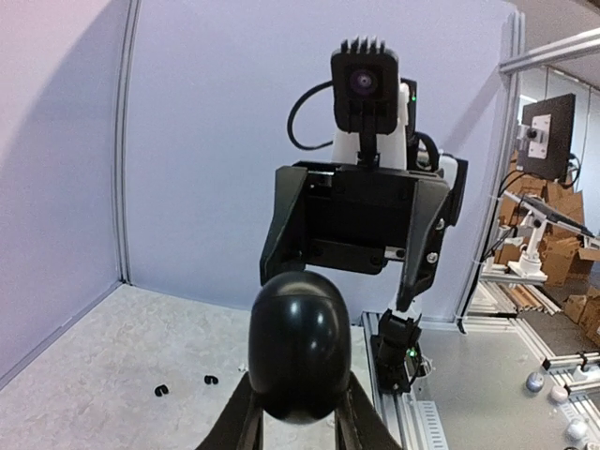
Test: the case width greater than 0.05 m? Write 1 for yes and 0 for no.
0
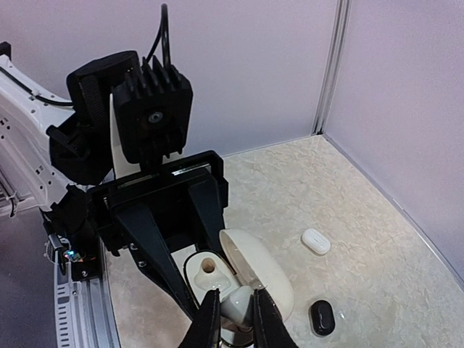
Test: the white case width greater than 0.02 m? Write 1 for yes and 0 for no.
1
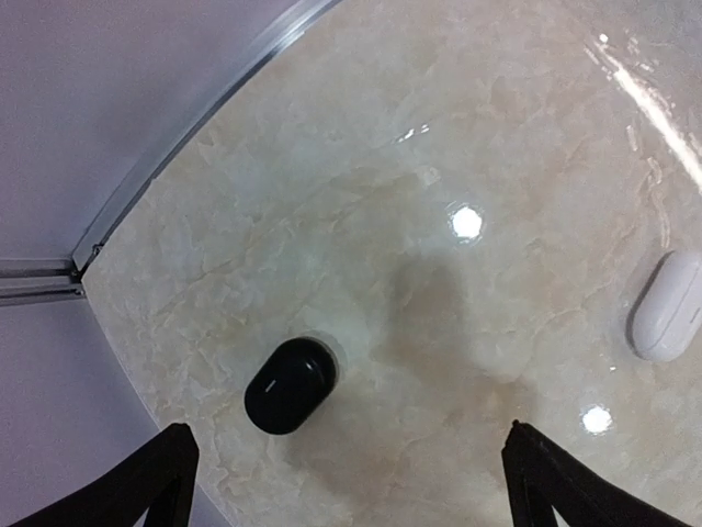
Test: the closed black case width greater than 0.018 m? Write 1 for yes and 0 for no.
1
